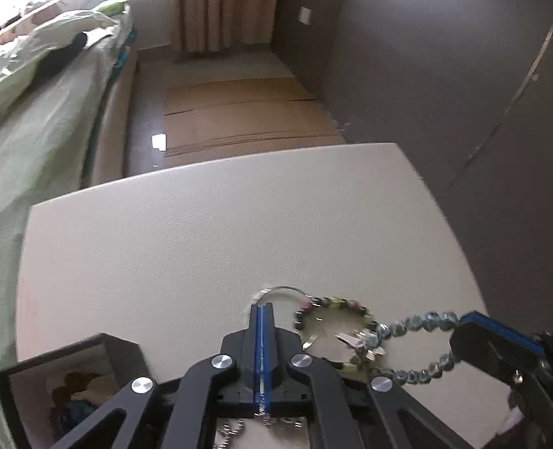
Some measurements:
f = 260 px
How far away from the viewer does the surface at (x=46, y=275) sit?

15.7 centimeters, roughly.

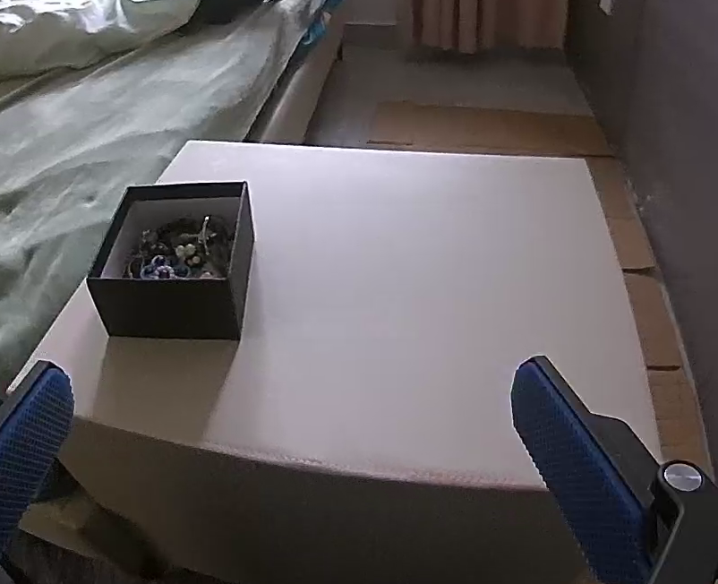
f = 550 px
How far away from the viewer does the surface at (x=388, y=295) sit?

42.0 centimeters, roughly.

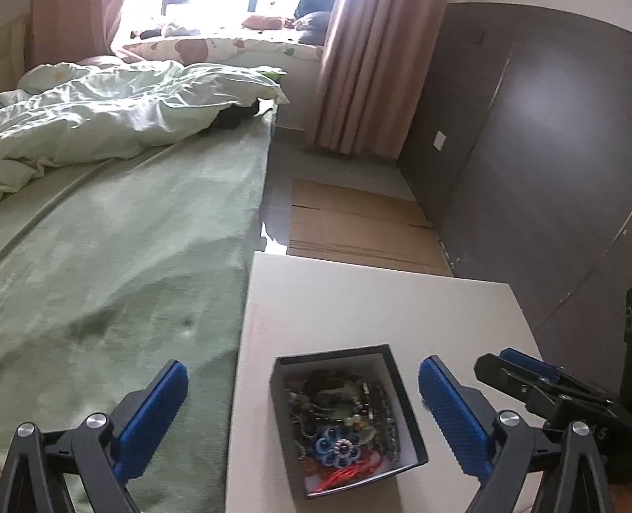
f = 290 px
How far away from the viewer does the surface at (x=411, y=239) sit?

128.0 centimeters, roughly.

